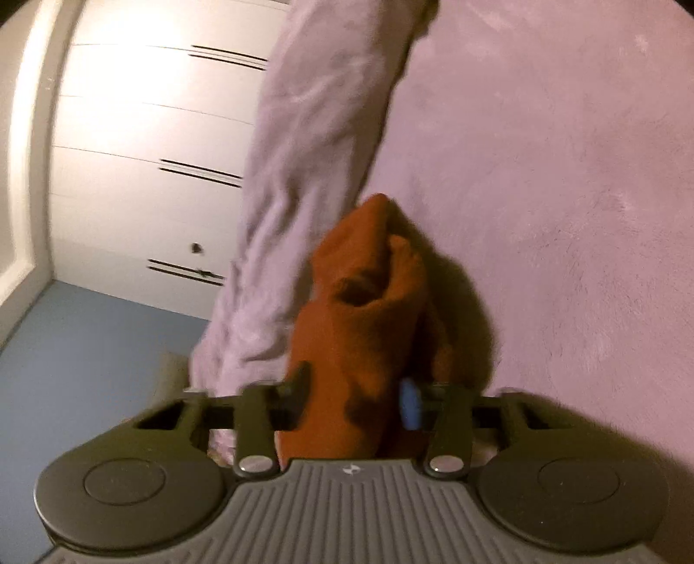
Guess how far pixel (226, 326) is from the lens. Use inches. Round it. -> I'd say 29 in.
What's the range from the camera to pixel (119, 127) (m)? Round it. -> Looks like 1.55 m.
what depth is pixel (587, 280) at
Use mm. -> About 92 mm.
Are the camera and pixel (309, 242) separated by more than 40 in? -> no
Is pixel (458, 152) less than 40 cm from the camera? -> yes
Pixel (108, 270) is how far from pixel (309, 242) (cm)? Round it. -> That's roughly 259 cm.
